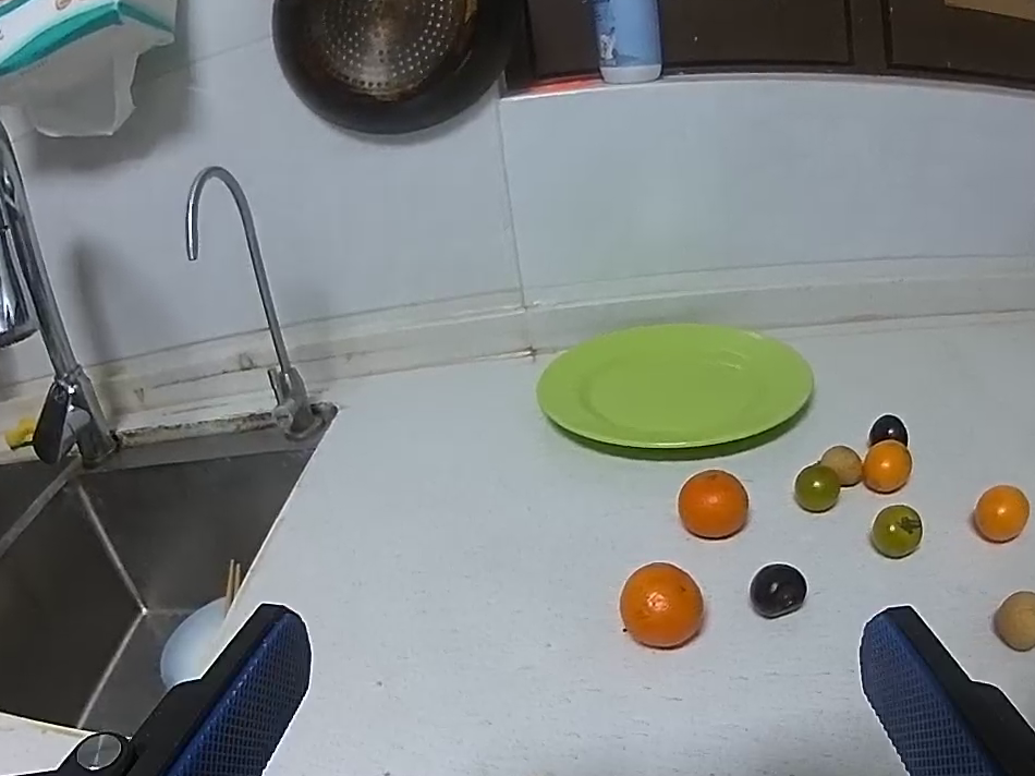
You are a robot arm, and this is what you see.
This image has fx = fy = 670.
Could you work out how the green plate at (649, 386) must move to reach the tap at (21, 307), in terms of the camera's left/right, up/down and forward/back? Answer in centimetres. left by 50.7, then up by 6.3, then back by 15.4
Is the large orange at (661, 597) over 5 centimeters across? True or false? False.
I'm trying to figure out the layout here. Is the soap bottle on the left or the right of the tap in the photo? right
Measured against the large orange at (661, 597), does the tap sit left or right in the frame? left
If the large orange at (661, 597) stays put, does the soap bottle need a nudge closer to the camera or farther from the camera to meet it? closer
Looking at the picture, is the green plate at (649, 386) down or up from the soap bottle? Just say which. down
